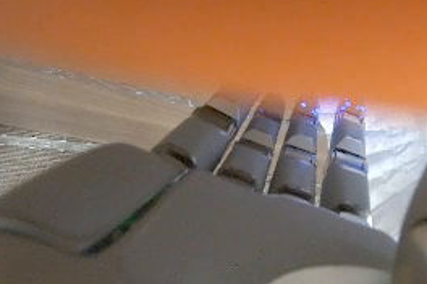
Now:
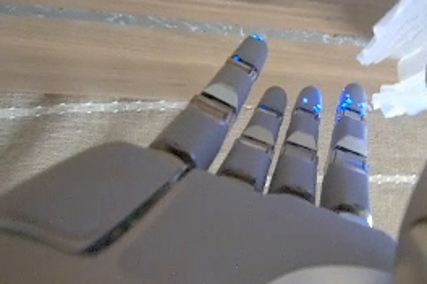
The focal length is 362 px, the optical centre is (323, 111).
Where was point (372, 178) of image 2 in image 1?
hidden
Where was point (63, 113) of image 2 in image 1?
[3, 145]
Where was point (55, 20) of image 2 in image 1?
out of view
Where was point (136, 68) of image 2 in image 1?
[82, 115]
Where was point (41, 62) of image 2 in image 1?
out of view
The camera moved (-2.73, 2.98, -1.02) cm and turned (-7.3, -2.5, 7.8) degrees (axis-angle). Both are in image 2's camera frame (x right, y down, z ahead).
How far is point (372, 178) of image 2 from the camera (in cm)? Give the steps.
Same point in image 1: hidden, so can't triangulate
Depth ≈ 56.9 cm
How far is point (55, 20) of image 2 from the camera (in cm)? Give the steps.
Same point in image 1: out of view, so can't triangulate
Depth ≈ 26.4 cm
